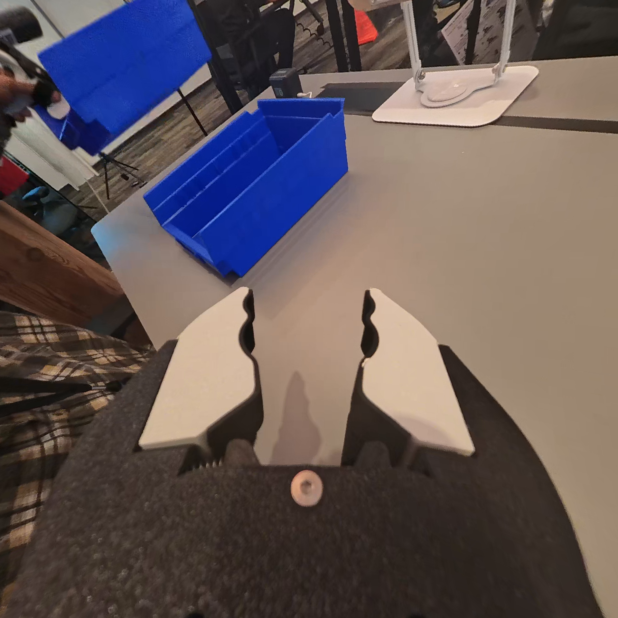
Operator: For the plaid sleeve located at [40, 368] and pixel [186, 348], which is farther from the camera?
Robot: The plaid sleeve located at [40, 368].
Operator: Of the grey table located at [468, 234] and pixel [360, 450], which one is farther from the camera?
Robot: The grey table located at [468, 234].
Operator: Looking at this photo, what's the depth of pixel [491, 154]? (Unit: cm)
Robot: 35.6 cm.
Operator: quick check: pixel [232, 314] or pixel [482, 52] closer to cam?
Robot: Pixel [232, 314].
